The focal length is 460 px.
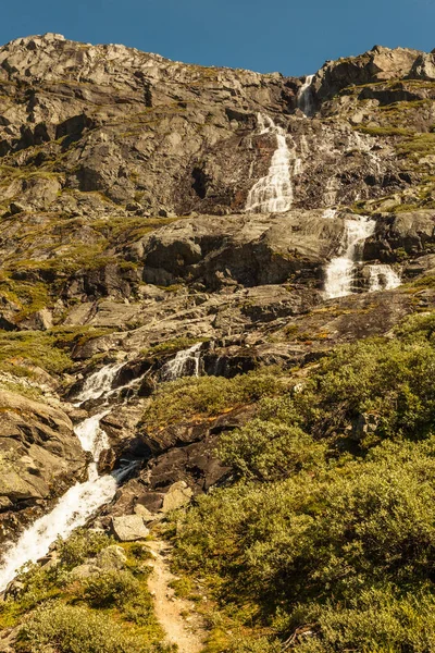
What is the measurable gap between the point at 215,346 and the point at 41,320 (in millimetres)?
39696

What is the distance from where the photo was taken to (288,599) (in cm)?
1130

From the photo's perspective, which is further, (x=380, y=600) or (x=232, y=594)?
(x=232, y=594)

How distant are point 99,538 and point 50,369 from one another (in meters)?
40.7

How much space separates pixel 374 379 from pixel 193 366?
23.9 meters

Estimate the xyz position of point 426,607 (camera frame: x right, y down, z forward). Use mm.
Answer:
(3649, 4900, 7957)

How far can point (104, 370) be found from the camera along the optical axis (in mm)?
48656

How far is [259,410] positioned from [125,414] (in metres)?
15.3

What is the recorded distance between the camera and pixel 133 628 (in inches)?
442

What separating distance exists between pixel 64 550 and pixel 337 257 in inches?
2388

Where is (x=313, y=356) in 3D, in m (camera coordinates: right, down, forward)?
(7.34, 2.28, 34.81)

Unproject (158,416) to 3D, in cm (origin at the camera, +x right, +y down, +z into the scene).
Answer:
(-398, 603, 3069)

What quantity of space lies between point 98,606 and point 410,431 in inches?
480

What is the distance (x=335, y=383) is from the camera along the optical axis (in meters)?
21.8

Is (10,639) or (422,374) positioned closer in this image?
(10,639)

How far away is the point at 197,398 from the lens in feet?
101

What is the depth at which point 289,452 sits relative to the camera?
62.6 feet

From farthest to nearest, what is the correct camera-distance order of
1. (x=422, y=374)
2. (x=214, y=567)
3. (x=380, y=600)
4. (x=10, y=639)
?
1. (x=422, y=374)
2. (x=214, y=567)
3. (x=10, y=639)
4. (x=380, y=600)

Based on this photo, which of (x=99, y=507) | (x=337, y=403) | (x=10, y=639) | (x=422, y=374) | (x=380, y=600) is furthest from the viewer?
(x=99, y=507)

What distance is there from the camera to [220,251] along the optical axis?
74688mm

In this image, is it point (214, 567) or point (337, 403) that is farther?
point (337, 403)

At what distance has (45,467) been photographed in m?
28.4

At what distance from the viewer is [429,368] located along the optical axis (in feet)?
59.6
